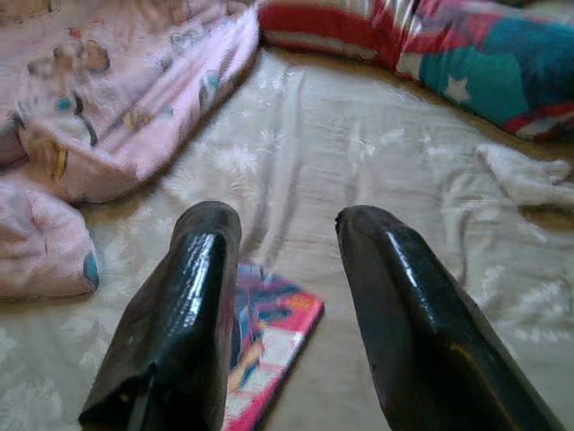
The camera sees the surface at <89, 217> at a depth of 19.3 inches.
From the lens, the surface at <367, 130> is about 28.6 inches away.
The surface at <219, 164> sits 23.8 inches from the camera.
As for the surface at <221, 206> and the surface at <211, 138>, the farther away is the surface at <211, 138>.
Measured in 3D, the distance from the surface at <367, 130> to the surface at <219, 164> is 12.4 inches.
